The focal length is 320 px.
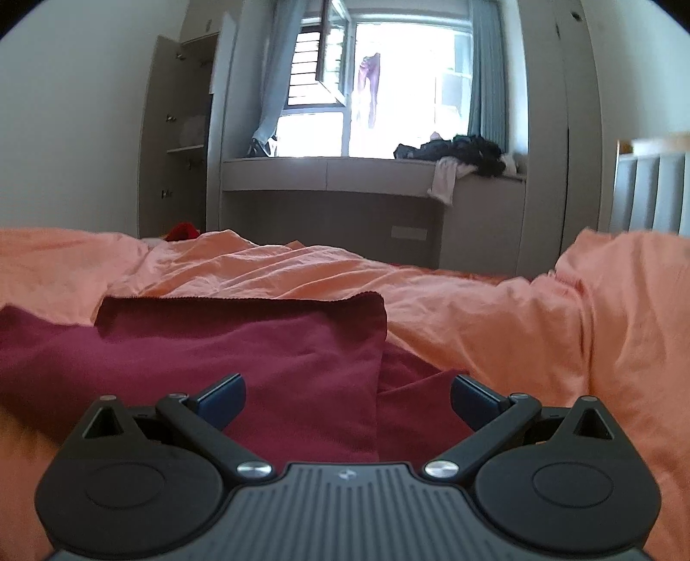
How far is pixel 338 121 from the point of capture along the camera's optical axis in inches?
86.90

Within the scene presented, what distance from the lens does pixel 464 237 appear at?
1662 mm

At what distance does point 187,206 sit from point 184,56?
121.8cm

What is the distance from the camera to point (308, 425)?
0.179m

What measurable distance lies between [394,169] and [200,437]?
1768mm

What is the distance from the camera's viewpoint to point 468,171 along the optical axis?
1518 mm

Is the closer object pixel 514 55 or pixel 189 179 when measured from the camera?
pixel 514 55

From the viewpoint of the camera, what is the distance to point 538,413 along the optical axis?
7.8 cm

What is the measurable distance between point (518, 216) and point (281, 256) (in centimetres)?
145.1

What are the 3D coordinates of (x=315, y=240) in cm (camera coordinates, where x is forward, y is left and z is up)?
(229.8, 24.8, 42.5)

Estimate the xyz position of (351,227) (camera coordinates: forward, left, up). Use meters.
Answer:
(2.239, -0.011, 0.507)

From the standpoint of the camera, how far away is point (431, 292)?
0.486 metres

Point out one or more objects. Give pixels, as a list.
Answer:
- window bench (345, 173)

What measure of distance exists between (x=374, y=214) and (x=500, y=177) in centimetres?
93.5

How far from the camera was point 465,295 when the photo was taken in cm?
42.2

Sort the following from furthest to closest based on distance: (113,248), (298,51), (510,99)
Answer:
(298,51) → (510,99) → (113,248)

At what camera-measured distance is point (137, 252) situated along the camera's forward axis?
0.800 meters

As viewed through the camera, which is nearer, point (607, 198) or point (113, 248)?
point (113, 248)
